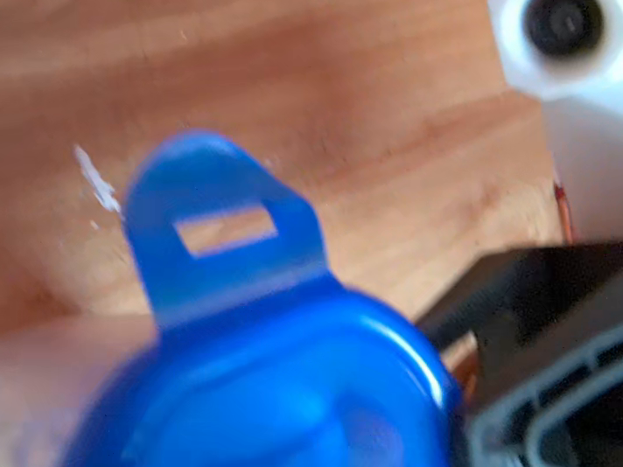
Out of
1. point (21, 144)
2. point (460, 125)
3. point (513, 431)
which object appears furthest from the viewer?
point (460, 125)

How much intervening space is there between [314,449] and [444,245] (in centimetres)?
29.6

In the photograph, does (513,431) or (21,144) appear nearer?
(513,431)

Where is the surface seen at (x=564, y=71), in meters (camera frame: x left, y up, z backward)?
(-0.065, 0.041, -0.173)

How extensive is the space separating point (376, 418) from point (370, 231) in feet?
0.74

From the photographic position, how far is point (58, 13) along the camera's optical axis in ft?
0.69

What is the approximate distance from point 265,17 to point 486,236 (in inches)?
8.46

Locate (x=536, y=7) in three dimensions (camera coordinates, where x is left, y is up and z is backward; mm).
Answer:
(-59, 58, -175)

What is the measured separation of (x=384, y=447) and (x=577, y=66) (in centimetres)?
11.1

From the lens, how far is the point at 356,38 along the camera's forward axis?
337 millimetres

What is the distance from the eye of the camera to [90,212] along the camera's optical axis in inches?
8.47

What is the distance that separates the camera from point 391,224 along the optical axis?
349mm

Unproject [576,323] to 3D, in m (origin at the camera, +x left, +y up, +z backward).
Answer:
(-0.058, -0.019, -0.148)

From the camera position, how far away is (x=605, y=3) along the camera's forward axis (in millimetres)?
166

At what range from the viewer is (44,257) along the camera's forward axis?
0.20m

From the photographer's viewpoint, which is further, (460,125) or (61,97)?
(460,125)

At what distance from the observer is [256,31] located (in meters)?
0.28

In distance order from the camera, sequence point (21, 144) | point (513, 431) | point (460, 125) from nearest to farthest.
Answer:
1. point (513, 431)
2. point (21, 144)
3. point (460, 125)

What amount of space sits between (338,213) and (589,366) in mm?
185

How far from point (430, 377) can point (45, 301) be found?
0.14 m

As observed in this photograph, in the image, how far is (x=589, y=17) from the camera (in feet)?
0.56

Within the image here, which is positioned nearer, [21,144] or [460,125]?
[21,144]

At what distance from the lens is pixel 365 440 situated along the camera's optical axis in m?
0.11
